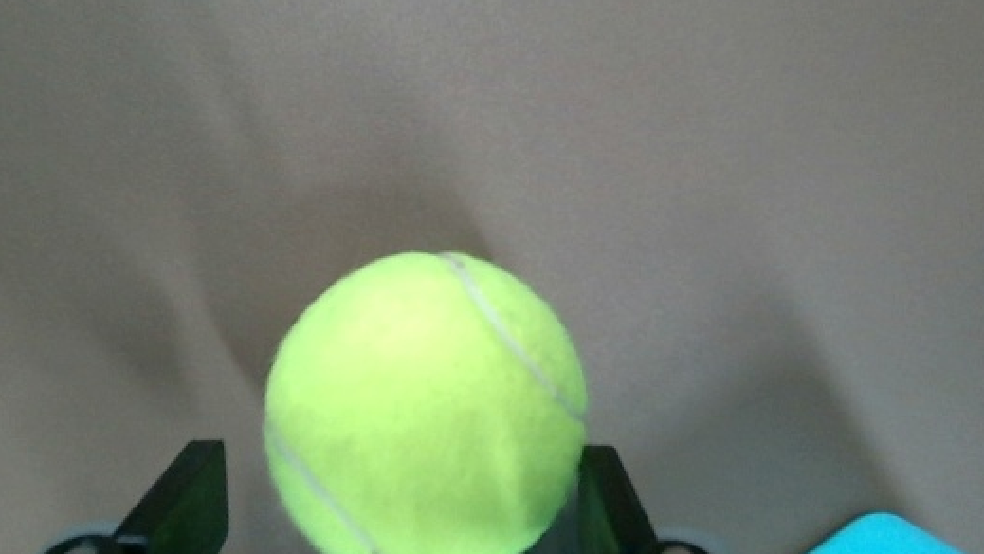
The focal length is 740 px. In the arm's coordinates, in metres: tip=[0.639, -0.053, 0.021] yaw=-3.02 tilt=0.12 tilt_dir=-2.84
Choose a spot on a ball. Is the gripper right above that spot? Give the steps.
Ball: pixel (423, 443)
Where the gripper would land: (407, 473)
Gap right in the image ≈ 0.001 m
Gap up in the image ≈ 0.022 m
Image right, in the arm's axes = (cos(yaw), sin(yaw)) = (cos(-3.02), sin(-3.02)) = (-0.993, -0.121)
Image up, in the arm's axes = (-sin(yaw), cos(yaw)) = (0.121, -0.993)
Move = gap right × image right + gap up × image up = 0.001 × (-0.993, -0.121) + 0.022 × (0.121, -0.993) = (0.002, -0.022) m
Target = tip + move = (0.639, -0.053) + (0.002, -0.022) = (0.641, -0.075) m
Length of the move = √(0.002² + (-0.022)²) = 0.022 m
Lined up (within 0.02 m)? 0.022 ≥ 0.02, so no
